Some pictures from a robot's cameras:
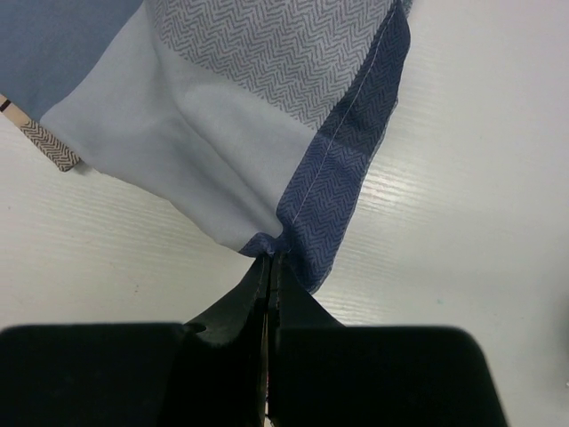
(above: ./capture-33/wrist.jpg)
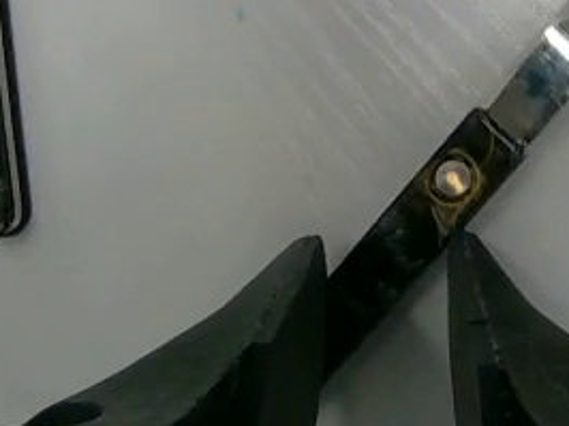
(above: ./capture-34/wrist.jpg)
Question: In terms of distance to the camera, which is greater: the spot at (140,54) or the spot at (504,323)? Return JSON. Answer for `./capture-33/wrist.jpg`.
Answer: {"answer": "spot at (504,323)"}

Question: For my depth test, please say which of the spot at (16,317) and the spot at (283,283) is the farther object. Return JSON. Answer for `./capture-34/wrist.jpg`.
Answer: {"answer": "spot at (16,317)"}

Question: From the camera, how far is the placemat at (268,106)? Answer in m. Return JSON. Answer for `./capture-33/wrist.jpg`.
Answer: {"answer_m": 0.190}

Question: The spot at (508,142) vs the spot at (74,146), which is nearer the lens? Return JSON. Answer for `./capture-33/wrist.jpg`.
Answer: {"answer": "spot at (74,146)"}

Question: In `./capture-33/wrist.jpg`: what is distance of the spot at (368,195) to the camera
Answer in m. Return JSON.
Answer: {"answer_m": 0.220}

